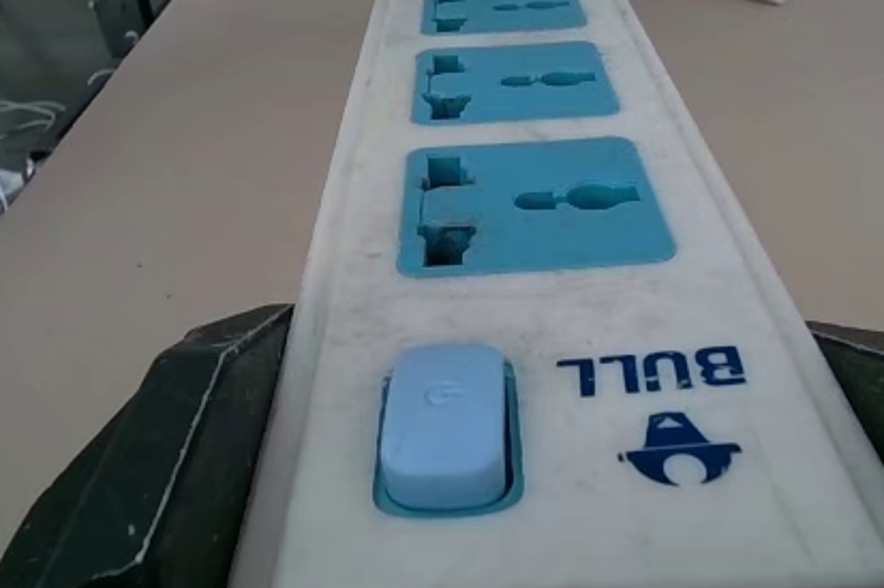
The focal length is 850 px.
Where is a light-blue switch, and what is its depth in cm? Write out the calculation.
Location: (444, 437)
Edge pixels: (382, 427), (506, 427)
Size in pixels = 506 - 382 = 124 px
Real size ≈ 1.1 cm
Depth = focal length * real size / size in pixels = 850 * 1.1 / 124 = 7.5 cm
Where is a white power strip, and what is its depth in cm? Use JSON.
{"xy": [690, 516], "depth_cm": 6.8}
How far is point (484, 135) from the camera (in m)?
0.127
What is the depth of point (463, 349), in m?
0.078
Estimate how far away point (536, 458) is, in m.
0.074
